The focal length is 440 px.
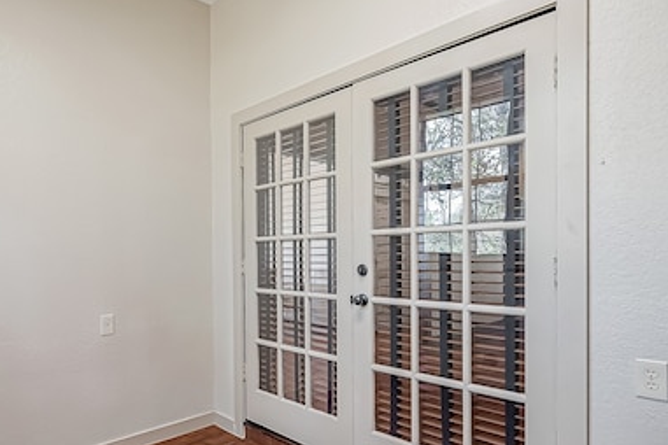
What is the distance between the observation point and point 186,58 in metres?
2.97

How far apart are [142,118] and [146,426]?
6.40 feet

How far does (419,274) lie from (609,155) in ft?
2.58

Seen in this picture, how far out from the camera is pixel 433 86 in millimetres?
2126

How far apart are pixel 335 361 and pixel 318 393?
0.80ft

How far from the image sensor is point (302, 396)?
2505 mm

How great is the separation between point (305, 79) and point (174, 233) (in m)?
1.26

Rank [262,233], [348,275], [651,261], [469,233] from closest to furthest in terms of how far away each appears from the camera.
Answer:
[651,261]
[469,233]
[348,275]
[262,233]

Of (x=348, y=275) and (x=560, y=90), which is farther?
(x=348, y=275)

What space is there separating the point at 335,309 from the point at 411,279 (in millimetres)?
491

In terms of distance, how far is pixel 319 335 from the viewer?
2.46 metres

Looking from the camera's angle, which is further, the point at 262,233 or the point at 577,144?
the point at 262,233

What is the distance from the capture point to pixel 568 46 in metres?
1.78

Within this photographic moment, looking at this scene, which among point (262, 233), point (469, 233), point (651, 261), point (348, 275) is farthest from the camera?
point (262, 233)

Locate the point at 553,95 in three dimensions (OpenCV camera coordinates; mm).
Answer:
(745, -440, 1816)

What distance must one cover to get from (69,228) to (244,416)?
1.61 m

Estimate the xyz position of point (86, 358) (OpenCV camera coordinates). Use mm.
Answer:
(-1426, 783, 2281)

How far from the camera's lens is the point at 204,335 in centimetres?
293

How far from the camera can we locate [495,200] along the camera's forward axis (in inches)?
76.3

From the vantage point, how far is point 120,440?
2.38 m

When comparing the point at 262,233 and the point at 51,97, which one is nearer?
the point at 51,97

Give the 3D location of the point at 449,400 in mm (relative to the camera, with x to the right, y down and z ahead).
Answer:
(474, 775, 1993)

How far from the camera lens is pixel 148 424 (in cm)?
254
